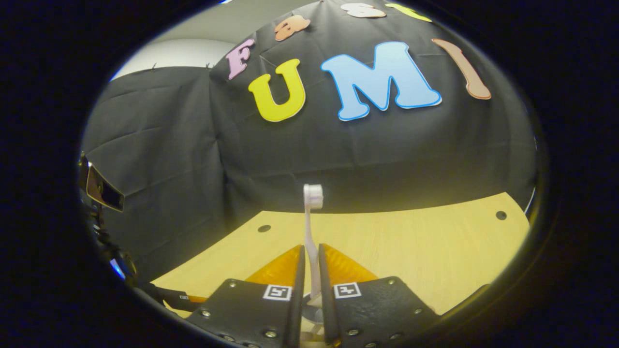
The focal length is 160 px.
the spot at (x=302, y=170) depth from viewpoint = 666 mm.
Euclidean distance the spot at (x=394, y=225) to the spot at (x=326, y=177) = 336 mm.
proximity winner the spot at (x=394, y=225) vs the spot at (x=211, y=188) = The spot at (x=394, y=225).
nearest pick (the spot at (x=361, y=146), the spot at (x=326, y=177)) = The spot at (x=361, y=146).
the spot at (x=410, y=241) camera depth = 295 mm.
